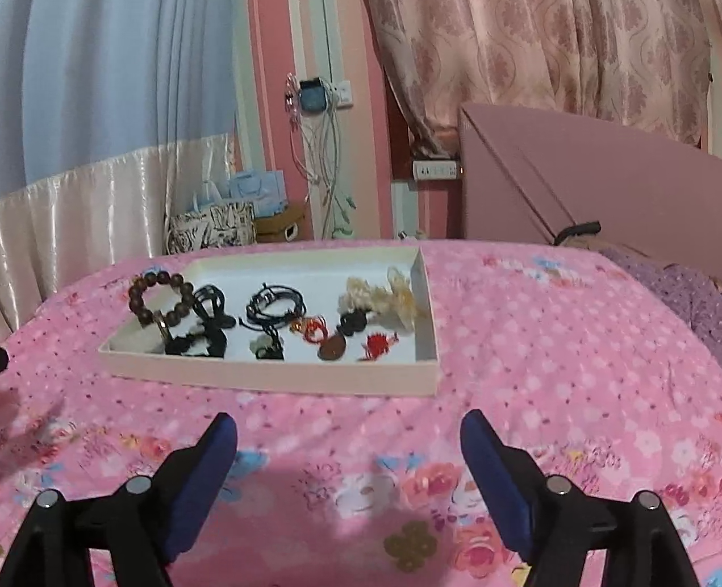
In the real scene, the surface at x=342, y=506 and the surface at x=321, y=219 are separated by one thousand one hundred thirty-six millimetres, point to point.
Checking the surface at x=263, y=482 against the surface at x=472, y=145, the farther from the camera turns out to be the surface at x=472, y=145.
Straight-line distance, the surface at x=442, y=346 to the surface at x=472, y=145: eight hundred sixty-five millimetres.
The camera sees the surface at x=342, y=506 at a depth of one hundred seventy-five millimetres.
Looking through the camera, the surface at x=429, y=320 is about three hundred eight millimetres away.
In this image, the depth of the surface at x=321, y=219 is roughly one thousand two hundred thirty-five millimetres.
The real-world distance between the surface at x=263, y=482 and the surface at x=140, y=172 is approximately seven hundred forty-nine millimetres.
